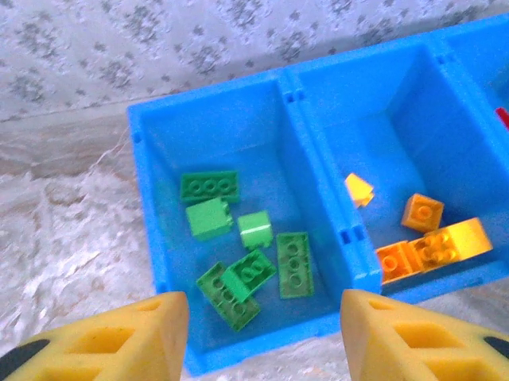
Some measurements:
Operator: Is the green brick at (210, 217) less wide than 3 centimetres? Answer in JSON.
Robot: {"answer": false}
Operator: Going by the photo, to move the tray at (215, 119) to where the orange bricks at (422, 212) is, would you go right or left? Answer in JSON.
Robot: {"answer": "right"}
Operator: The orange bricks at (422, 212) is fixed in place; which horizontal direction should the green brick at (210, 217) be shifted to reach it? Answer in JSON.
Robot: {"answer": "right"}
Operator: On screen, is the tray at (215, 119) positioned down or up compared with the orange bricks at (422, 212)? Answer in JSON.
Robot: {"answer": "up"}
